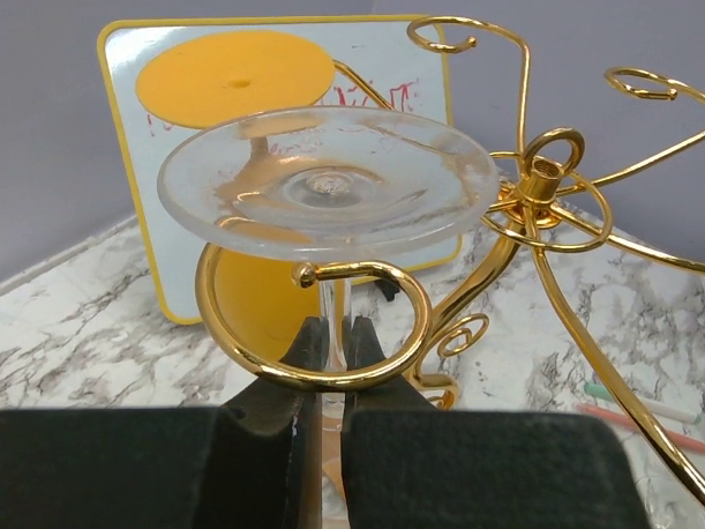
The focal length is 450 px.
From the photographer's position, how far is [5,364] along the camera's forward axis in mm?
425

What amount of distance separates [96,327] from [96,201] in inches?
6.28

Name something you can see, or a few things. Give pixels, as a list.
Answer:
- clear glass (327, 185)

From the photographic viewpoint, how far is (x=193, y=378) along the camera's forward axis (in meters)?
0.44

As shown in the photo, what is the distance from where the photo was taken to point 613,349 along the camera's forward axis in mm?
525

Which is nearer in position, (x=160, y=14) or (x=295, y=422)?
(x=295, y=422)

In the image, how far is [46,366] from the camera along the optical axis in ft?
1.40

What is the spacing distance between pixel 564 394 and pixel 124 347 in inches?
18.11

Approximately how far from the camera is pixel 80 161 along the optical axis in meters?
0.49

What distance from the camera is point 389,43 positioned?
1.581 ft

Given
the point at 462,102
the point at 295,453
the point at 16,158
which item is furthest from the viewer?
the point at 462,102

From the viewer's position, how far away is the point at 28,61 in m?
0.40

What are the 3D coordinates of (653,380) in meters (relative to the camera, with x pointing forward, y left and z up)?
(0.503, -0.345, -0.133)

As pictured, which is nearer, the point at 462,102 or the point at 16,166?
the point at 16,166

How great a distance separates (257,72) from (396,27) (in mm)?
362

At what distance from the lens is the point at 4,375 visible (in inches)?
16.42

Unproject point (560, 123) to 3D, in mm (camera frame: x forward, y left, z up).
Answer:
(698, -325, 221)

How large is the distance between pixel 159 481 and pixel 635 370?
23.46 inches
